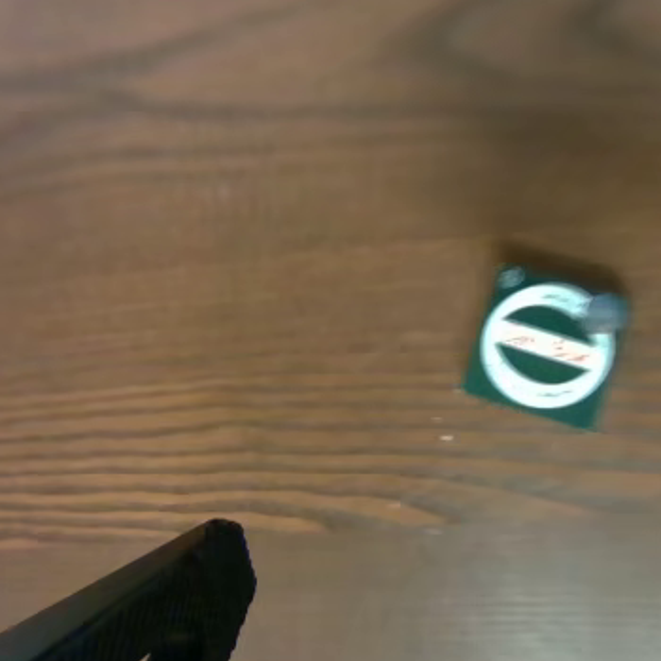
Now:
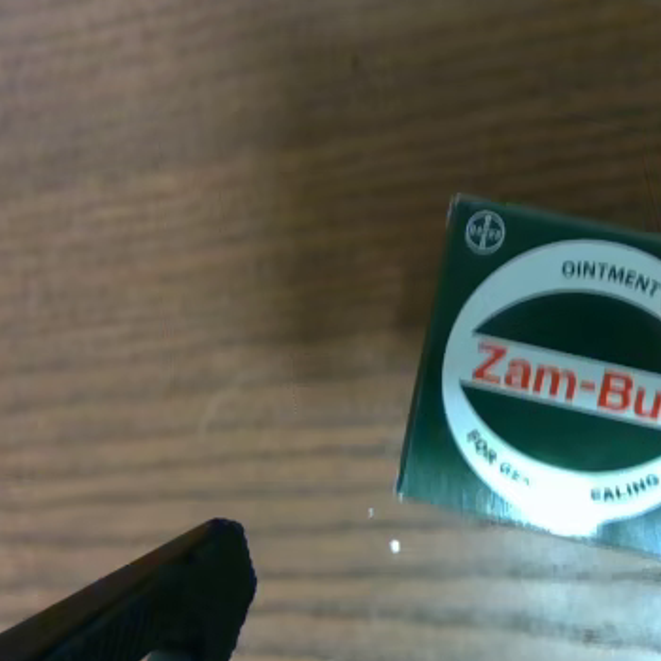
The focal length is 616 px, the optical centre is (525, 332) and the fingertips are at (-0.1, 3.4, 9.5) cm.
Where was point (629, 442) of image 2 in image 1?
[564, 371]
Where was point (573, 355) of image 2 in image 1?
[543, 332]
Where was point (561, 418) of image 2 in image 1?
[536, 359]
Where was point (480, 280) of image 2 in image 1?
[505, 297]
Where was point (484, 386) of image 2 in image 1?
[504, 343]
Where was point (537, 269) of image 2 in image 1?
[531, 294]
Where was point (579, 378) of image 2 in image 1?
[545, 342]
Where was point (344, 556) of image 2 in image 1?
[420, 442]
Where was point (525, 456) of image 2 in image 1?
[519, 375]
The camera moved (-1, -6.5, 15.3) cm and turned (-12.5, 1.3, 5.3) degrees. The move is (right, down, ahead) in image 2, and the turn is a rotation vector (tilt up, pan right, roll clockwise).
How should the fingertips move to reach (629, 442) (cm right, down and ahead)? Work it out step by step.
Match in image 1: (564, 371)
Lens distortion: small
With the camera's turn undone = (564, 371) rotated by (12.5, -1.3, -5.3) degrees = (547, 233)
Disparity in y = 233 - 442 = -209 px
Pixels from centre = 233 - 332 = -99 px
Depth = (focal length * move down - pixels from centre * move ahead) / disparity = (616 * (-6.5) - (-99) * 15.3) / (-209) = (-4004 - (-1514.7)) / (-209) = -2489.3 / (-209) = 11.9 cm
Right of the camera = (x - centre x) * depth / focal length = (629 - 525) * 11.9 / 616 = 2.0 cm
Down from the camera = (y - centre y) * depth / focal length = (442 - 332) * 11.9 / 616 = 2.1 cm
From the fingertips = (right, down, depth) - fingertips = (2.0, 2.1, 11.9) - (-0.1, 3.4, 9.5) = (2.1, -1.3, 2.4) cm
Between the fingers? no
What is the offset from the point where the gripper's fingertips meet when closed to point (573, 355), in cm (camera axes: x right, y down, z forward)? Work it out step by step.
Match in image 1: (543, 332)
Lens distortion: small
With the camera's turn undone = (543, 332) rotated by (12.5, -1.3, -5.3) degrees = (523, 195)
Disparity in y = 195 - 355 = -160 px
Pixels from centre = 195 - 332 = -137 px
Depth = (focal length * move down - pixels from centre * move ahead) / disparity = (616 * (-6.5) - (-137) * 15.3) / (-160) = (-4004 - (-2096.1)) / (-160) = -1907.9 / (-160) = 11.9 cm
Right of the camera = (x - centre x) * depth / focal length = (573 - 525) * 11.9 / 616 = 0.9 cm
Down from the camera = (y - centre y) * depth / focal length = (355 - 332) * 11.9 / 616 = 0.4 cm
From the fingertips = (right, down, depth) - fingertips = (0.9, 0.4, 11.9) - (-0.1, 3.4, 9.5) = (1.0, -3.0, 2.4) cm
Between the fingers? no
